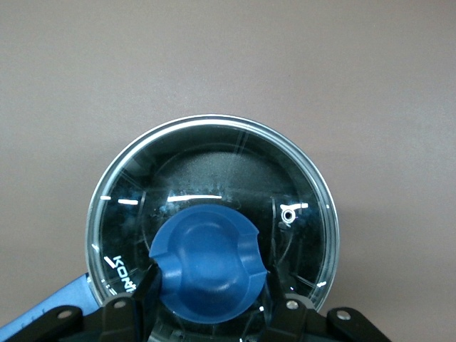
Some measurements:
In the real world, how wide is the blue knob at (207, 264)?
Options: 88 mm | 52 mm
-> 52 mm
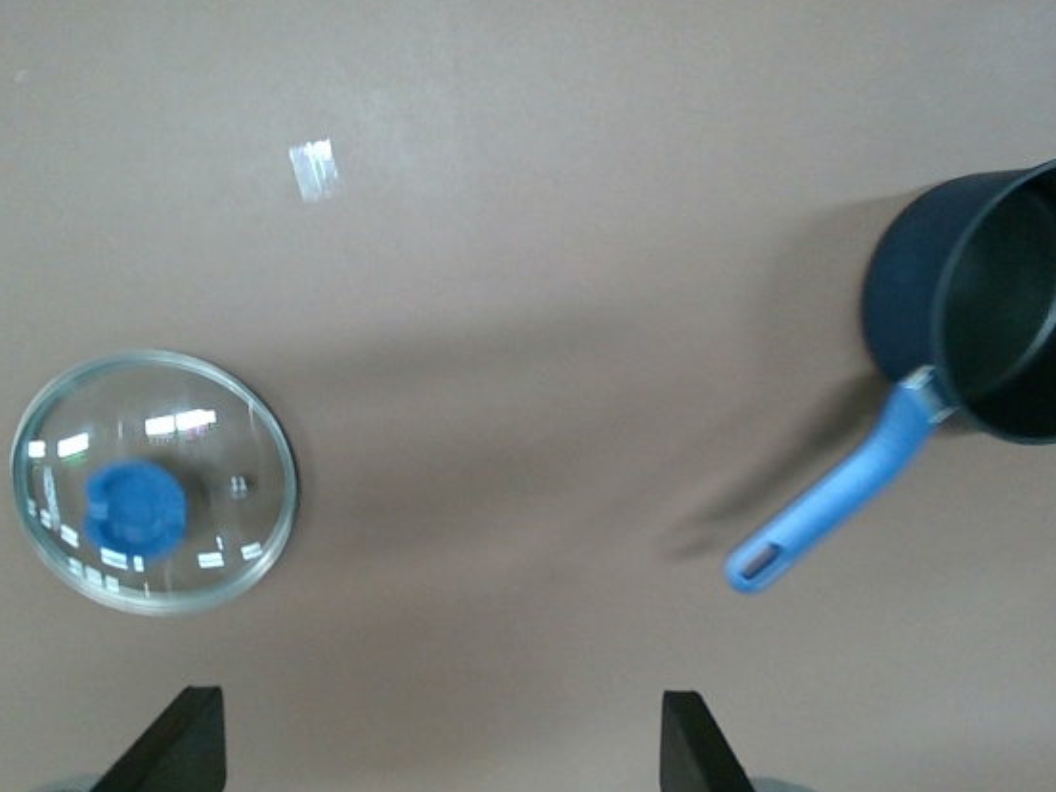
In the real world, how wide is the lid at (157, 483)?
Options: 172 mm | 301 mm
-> 172 mm
